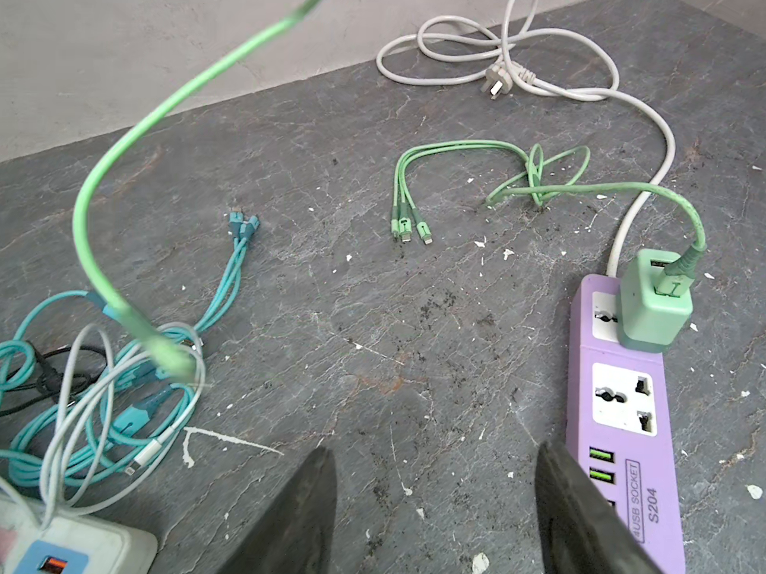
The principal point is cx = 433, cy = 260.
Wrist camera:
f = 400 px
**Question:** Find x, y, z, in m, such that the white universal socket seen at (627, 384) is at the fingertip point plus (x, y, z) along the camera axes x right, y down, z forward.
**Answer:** 0.113, 0.025, 0.139

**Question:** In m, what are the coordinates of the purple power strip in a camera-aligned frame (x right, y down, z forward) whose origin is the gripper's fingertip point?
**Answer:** 0.100, 0.048, 0.120

